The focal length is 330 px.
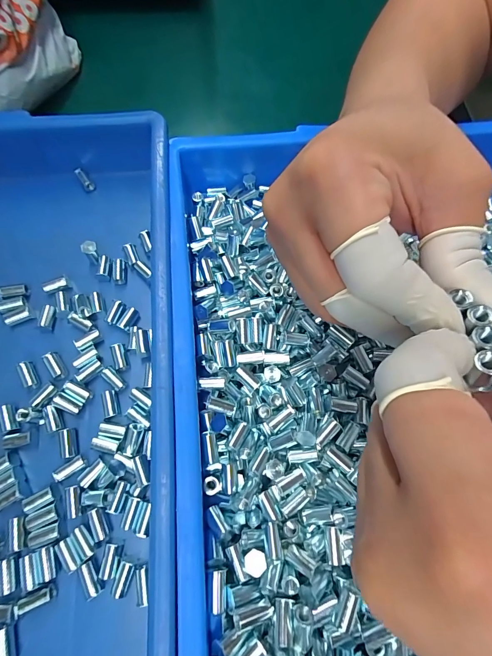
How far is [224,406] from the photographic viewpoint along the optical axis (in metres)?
0.191

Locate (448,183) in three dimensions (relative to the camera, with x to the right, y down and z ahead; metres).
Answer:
(0.077, -0.055, 0.126)

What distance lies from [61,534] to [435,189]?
24.6cm

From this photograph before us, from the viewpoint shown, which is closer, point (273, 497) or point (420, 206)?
point (420, 206)

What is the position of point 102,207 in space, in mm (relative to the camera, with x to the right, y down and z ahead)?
(-117, -98, 270)

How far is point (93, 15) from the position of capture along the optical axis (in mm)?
367

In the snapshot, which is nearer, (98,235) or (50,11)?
(98,235)

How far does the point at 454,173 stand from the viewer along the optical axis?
12.5 centimetres

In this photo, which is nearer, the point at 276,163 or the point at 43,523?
the point at 43,523

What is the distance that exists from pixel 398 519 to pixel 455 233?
4.20 inches

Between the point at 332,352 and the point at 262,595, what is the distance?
127mm

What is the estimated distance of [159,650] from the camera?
0.136 m

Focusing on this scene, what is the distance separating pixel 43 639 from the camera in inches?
6.69

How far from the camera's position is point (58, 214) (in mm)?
268

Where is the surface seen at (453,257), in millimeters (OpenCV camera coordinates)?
(80, -27, 128)

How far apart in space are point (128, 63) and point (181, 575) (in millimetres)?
466

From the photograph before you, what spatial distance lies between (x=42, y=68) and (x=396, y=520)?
401mm

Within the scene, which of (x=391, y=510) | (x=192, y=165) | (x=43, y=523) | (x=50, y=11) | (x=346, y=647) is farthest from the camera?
(x=50, y=11)

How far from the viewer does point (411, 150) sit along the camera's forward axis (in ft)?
0.406

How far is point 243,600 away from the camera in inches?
6.15

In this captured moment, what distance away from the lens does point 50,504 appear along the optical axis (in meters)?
0.184

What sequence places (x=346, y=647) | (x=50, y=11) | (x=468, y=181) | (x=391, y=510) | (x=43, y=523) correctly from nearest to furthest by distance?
(x=391, y=510) → (x=468, y=181) → (x=346, y=647) → (x=43, y=523) → (x=50, y=11)

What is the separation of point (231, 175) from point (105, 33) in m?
0.266
